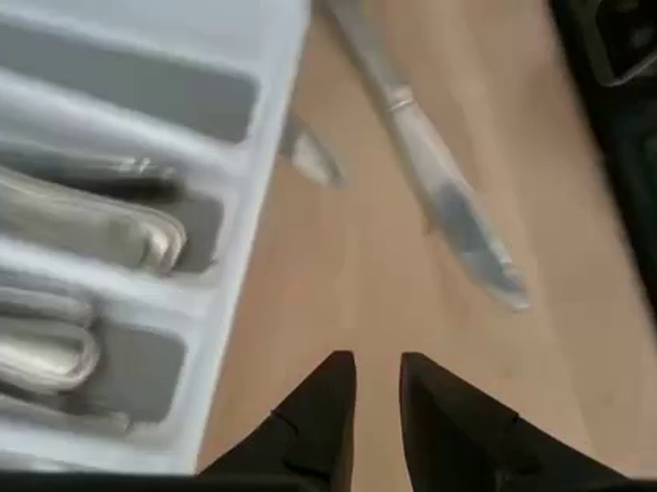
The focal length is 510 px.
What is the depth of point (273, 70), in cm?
22.2
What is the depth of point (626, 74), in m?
0.228
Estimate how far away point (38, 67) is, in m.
0.219
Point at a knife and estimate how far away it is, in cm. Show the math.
Pixel: (445, 190)
Endpoints: (405, 164), (443, 143)
Span in pixels = √((443 - 405)² + (164 - 143)²) = 43 px
Physical span ≈ 2.1 cm
Distance from the camera = focal length × physical span / span in pixels = 510 × 2.1 / 43 = 24.9 cm
